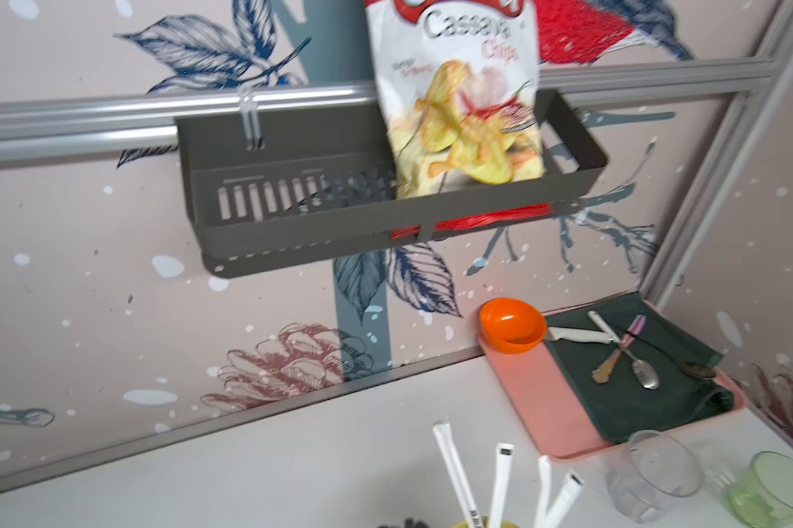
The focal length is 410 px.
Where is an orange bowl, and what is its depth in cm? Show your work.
Pixel: (513, 327)
Edges: (480, 326), (546, 326)
Size in pixels = 546 - 480 = 66 px
Actual size ≈ 11.4 cm
Distance = focal length × actual size / size in pixels = 410 × 11.4 / 66 = 70.8 cm
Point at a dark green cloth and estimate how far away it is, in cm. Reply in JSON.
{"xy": [623, 409], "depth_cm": 65.7}
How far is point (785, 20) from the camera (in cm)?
56.8
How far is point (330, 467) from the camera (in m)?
0.573
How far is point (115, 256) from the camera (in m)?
0.470
